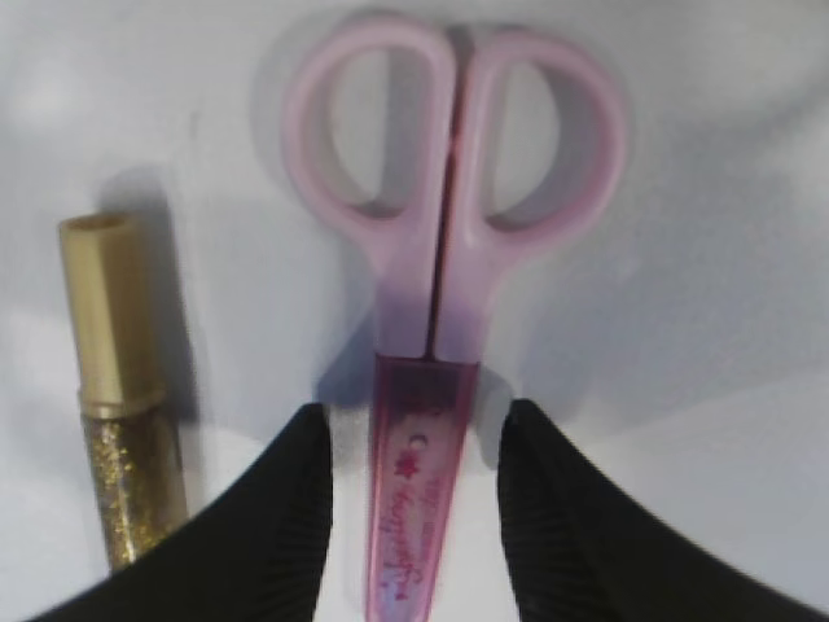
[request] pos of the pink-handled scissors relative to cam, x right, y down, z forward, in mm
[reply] (4, -5, 109)
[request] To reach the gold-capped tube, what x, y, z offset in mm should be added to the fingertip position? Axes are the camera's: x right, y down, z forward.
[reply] (-48, -2, -13)
